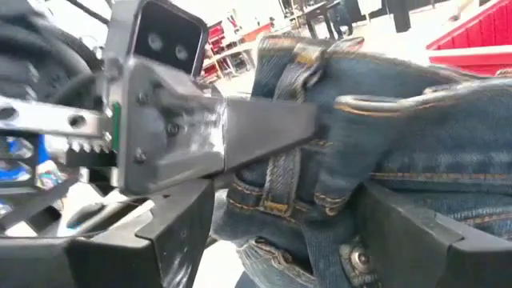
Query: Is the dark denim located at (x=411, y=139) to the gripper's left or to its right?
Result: right
